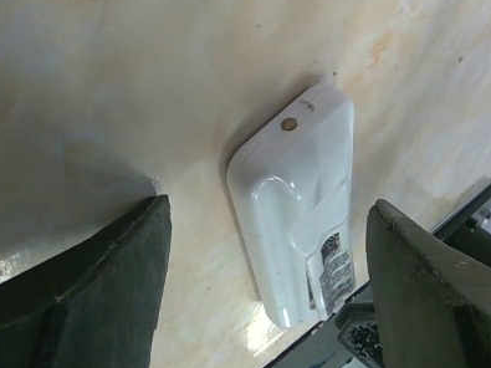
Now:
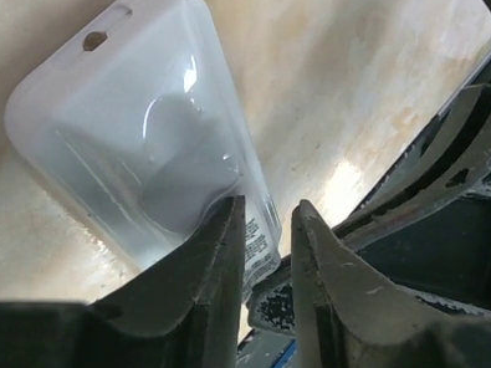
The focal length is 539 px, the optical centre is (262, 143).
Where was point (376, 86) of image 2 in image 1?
[399, 194]
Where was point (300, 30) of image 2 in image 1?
[381, 129]
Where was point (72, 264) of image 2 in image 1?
[207, 250]
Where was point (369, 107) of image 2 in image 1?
hidden
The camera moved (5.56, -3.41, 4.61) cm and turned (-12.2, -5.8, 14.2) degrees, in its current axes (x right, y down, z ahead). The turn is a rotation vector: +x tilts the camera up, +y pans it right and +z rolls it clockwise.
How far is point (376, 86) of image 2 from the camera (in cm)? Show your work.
Same point in image 1: (399, 194)
Lens distortion: small
Corrected for the turn = (399, 194) rotated by (12.2, 5.8, -14.2) degrees = (454, 36)
Disparity in x = 454 − 376 = 78 px
Pixels from centre = 454 − 262 = 192 px
Depth = (focal length × move right − pixels from centre × move ahead) / disparity = (539 × 5.56 − 192 × 4.61) / 78 = (2996.84 − 885.12) / 78 = 2111.72 / 78 = 27.1 cm
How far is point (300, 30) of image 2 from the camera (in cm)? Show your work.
Same point in image 1: (381, 129)
Lens distortion: small
Corrected for the turn = (381, 129) rotated by (12.2, 5.8, -14.2) degrees = (422, -27)
Disparity in x = 422 − 300 = 122 px
Pixels from centre = 422 − 262 = 160 px
Depth = (focal length × move right − pixels from centre × move ahead) / disparity = (539 × 5.56 − 160 × 4.61) / 122 = (2996.84 − 737.6) / 122 = 2259.24 / 122 = 18.5 cm
